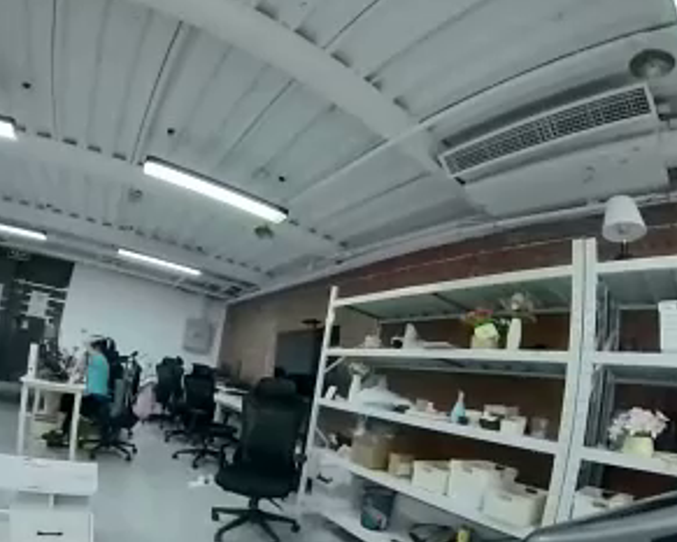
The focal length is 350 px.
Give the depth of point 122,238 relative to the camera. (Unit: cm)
Approximately 483 cm
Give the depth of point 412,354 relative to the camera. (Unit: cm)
Approximately 221 cm
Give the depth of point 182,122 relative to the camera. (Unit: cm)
Approximately 266 cm
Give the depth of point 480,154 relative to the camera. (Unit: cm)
Approximately 221 cm
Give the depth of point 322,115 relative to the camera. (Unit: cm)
Approximately 251 cm
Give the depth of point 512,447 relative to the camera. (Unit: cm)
Approximately 205 cm
